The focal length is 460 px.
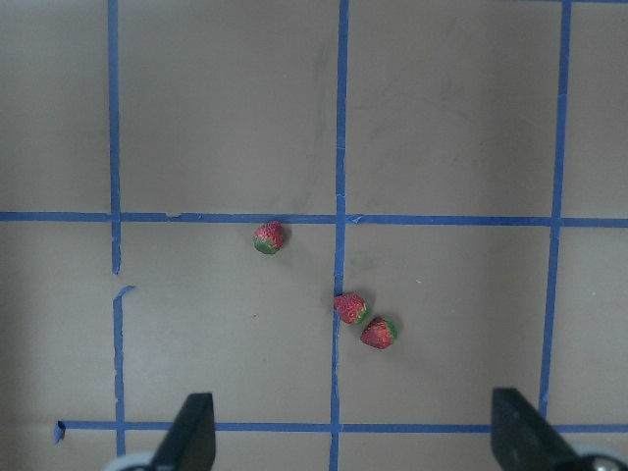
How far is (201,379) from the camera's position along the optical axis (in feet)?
1.668

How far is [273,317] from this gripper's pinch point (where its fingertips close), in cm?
35.1

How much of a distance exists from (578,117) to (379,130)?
0.215 metres

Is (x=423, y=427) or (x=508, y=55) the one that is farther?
(x=423, y=427)

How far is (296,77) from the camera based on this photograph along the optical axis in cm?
48.4

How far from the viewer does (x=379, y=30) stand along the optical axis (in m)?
0.480

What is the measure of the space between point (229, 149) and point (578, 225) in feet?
1.278

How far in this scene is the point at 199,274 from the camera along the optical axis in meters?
0.500

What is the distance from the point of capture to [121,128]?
1.598ft

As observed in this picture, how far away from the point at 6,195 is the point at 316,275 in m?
0.348

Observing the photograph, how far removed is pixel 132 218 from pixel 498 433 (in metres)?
0.444

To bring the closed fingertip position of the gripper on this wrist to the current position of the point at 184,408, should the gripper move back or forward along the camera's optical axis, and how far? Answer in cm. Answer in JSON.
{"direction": "back", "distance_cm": 2.6}

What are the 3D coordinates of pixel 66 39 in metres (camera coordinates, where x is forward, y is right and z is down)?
(0.479, -0.263, -0.209)

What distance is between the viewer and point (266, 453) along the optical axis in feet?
1.695

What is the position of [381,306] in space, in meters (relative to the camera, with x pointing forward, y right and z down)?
(0.505, 0.073, 0.077)

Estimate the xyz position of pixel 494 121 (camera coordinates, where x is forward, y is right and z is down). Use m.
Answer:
(0.489, 0.192, -0.125)

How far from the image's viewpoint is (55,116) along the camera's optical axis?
0.486 metres

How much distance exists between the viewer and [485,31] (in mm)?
481

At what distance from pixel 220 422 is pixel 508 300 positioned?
13.78 inches

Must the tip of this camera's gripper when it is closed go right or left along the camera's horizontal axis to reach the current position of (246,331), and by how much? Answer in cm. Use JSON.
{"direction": "left", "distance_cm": 8.8}

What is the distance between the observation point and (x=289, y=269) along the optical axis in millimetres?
501

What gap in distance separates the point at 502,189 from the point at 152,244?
0.386 m

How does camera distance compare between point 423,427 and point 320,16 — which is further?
point 423,427

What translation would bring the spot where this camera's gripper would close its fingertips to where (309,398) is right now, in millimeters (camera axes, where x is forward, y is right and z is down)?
(352, -18, 124)
